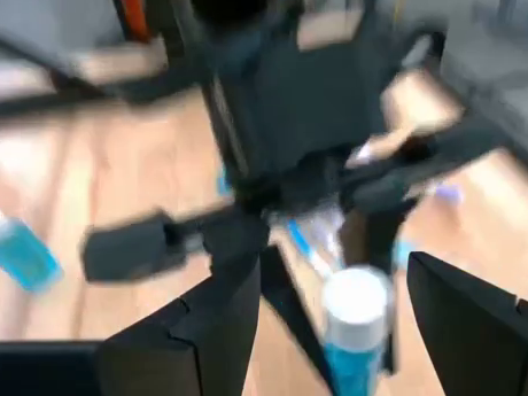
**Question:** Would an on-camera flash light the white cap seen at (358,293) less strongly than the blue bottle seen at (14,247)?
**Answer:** No

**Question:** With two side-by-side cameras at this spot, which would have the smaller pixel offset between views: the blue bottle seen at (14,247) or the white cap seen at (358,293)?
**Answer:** The blue bottle

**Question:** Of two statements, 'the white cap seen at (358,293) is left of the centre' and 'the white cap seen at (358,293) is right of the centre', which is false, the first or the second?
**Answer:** The first

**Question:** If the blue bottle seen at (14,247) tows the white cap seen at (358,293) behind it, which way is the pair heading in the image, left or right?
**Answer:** Left

